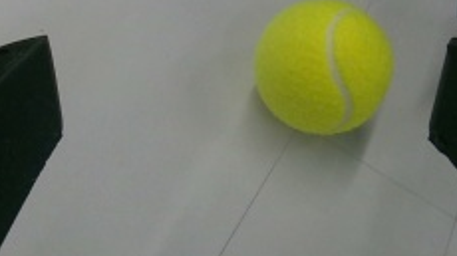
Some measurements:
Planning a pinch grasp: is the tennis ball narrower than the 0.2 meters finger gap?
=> yep
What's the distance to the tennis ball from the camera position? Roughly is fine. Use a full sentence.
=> The depth at the tennis ball is 0.18 meters.
